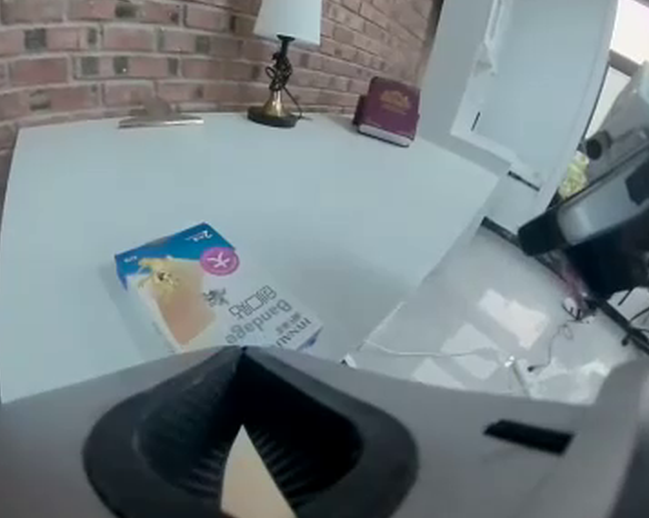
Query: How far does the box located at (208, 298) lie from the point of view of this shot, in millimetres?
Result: 177 millimetres
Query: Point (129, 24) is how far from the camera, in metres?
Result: 0.31 metres
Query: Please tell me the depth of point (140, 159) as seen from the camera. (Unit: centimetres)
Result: 32 centimetres
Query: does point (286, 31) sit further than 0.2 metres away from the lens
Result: yes
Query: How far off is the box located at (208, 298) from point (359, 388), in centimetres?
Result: 13 centimetres
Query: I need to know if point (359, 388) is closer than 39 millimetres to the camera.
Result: no
